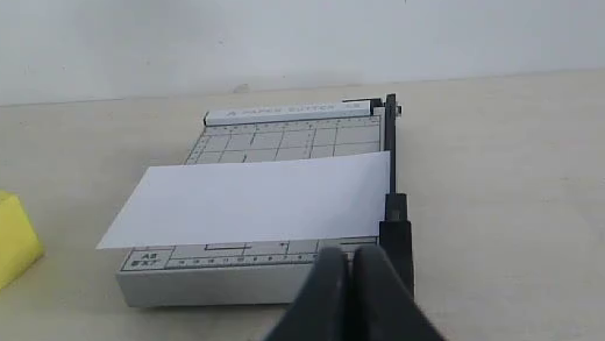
Q: Quick question: does the paper at pixel (x=314, y=198) need to move left to line up with the motionless gripper? Yes or no?
A: No
Q: In this frame, does nudging the yellow cube at pixel (x=12, y=246) right put more distance between it and the gripper? Yes or no?
A: No
